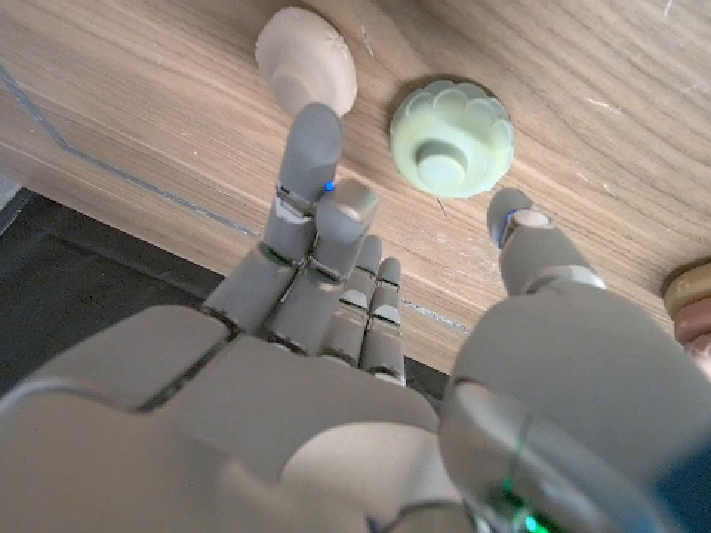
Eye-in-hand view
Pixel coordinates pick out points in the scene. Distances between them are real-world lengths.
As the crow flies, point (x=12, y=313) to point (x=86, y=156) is 14 in.
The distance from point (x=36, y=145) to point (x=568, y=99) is 21 in.
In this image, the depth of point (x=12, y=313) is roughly 21 in.
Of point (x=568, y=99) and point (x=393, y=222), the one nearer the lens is point (x=568, y=99).
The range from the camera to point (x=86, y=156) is 15 in.
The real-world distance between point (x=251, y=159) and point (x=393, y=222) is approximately 5 in.
